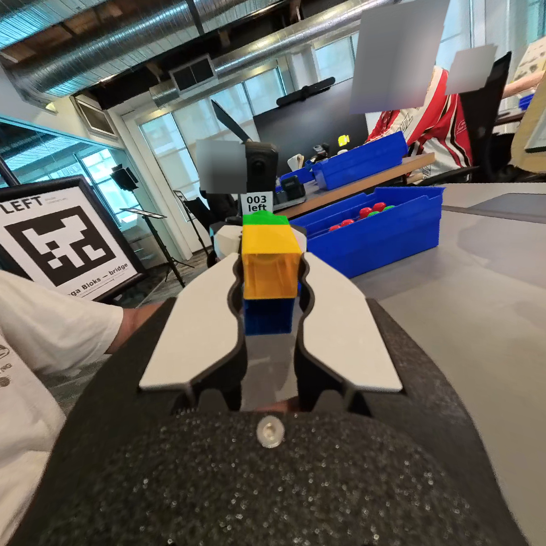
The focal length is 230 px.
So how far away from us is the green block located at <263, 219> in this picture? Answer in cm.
Approximately 15.2 cm.

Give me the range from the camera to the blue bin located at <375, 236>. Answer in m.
0.387 m.

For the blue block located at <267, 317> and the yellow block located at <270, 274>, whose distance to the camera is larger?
the blue block

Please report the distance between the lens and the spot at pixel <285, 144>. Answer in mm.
The camera is 3654 mm from the spot at pixel <285, 144>.

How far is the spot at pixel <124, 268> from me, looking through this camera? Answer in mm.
654 mm, roughly.

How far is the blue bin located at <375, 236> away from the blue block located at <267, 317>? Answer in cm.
Somewhere around 30.9 cm.

